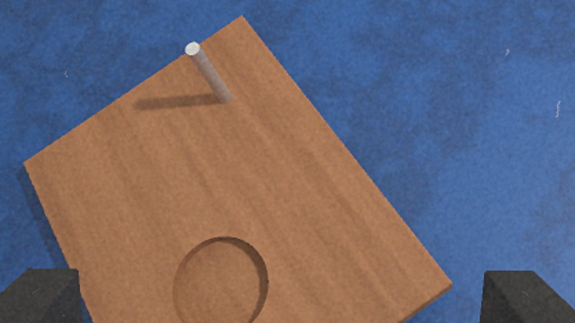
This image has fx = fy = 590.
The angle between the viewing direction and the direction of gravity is 26°.
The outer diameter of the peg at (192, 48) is 0.6 cm.
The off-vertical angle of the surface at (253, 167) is 90°.
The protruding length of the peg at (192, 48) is 3.8 cm.
